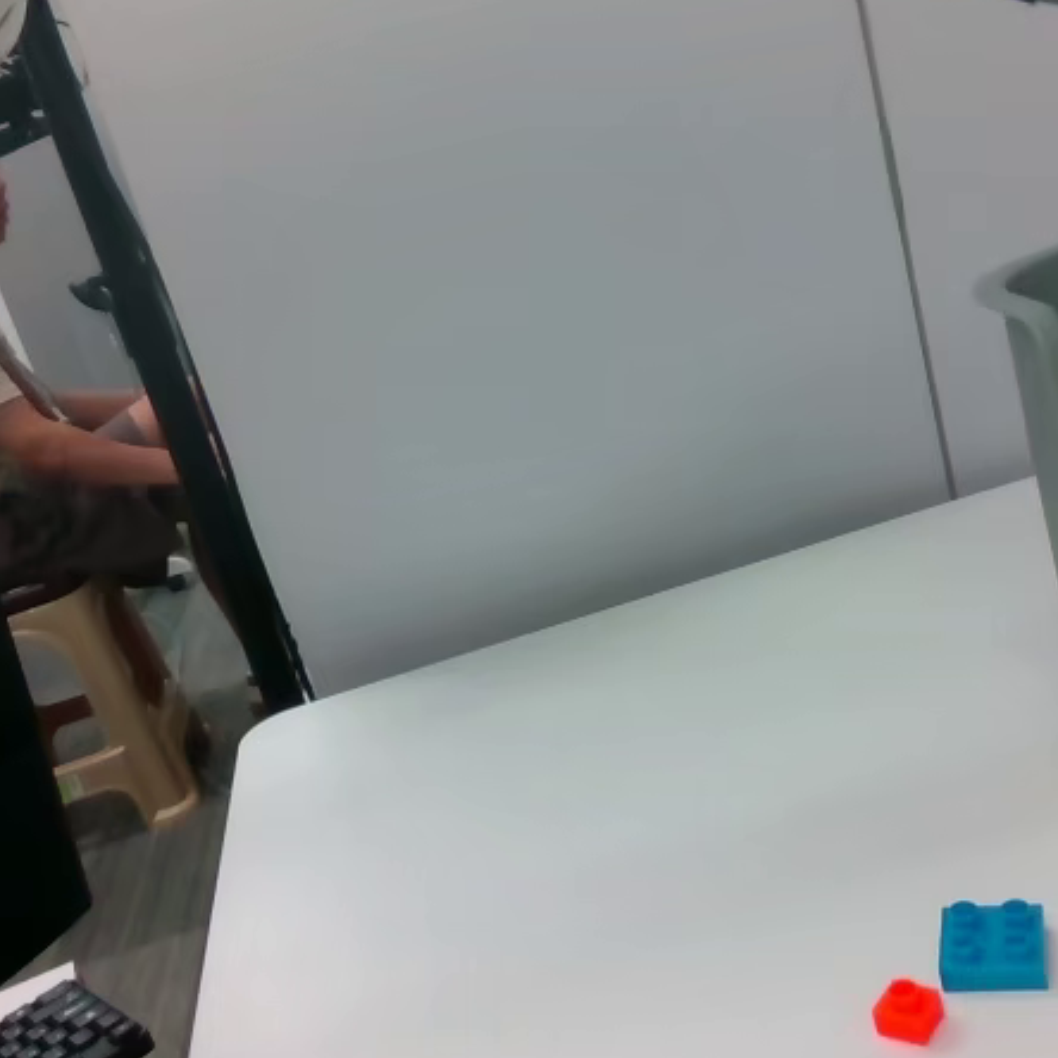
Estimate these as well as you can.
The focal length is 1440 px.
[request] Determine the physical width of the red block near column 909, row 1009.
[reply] 2.0 cm
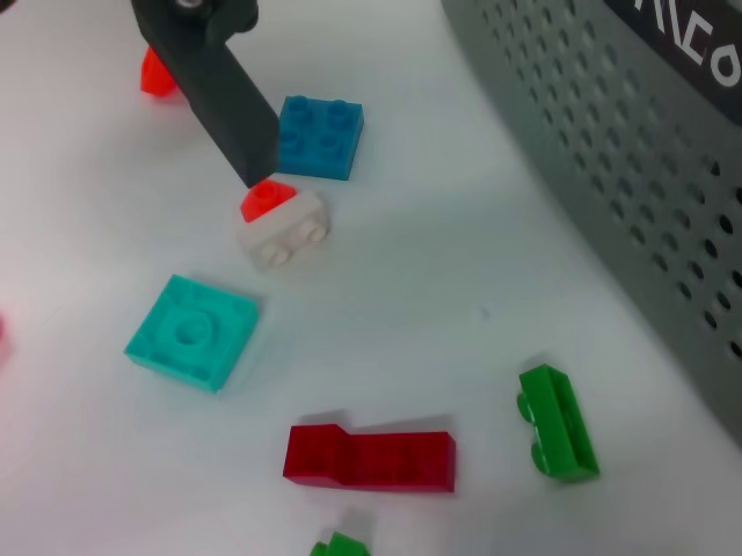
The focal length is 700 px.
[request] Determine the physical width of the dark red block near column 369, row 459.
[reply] 1.6 cm
